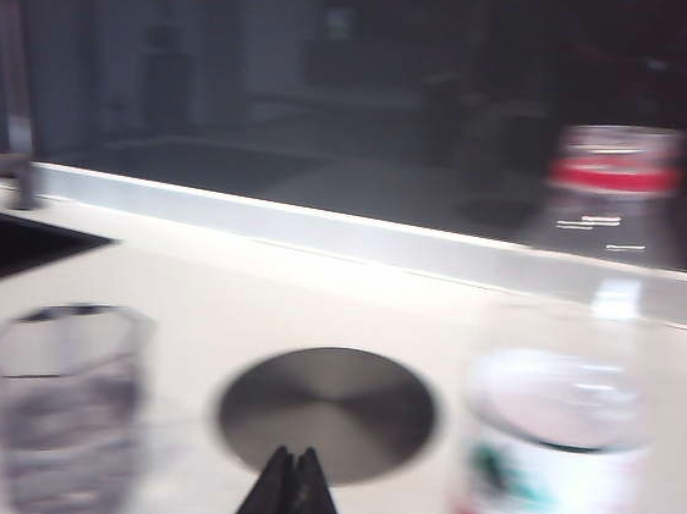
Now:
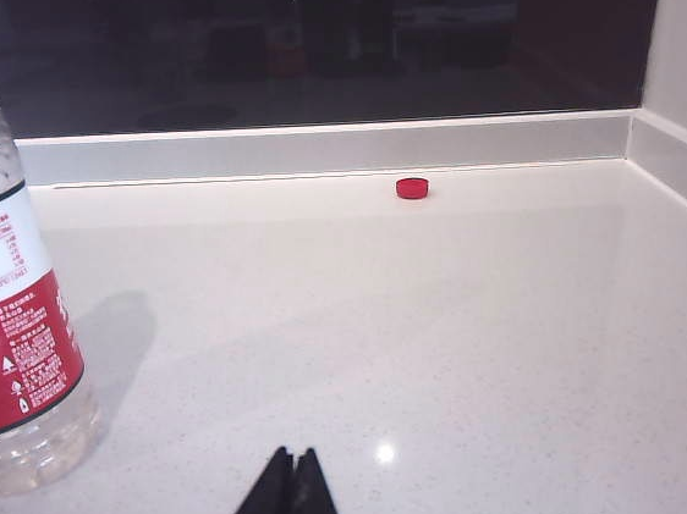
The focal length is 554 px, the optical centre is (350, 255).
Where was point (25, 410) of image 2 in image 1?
out of view
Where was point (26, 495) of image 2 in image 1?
out of view
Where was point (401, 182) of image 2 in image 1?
out of view
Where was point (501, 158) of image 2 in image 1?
out of view
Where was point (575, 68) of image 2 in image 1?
out of view
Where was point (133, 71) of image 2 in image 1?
[506, 185]
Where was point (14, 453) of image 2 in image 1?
out of view
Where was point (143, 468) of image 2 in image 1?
out of view
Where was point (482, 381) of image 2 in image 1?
out of view
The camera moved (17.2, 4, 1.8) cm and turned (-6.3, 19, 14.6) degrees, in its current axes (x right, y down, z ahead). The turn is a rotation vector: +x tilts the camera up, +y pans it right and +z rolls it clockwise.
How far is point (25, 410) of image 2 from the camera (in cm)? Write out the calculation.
Same point in image 1: out of view, so can't triangulate
Depth by eye ~ 22.6 cm
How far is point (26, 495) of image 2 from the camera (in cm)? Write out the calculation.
Same point in image 1: out of view, so can't triangulate
Depth by eye ~ 24.2 cm
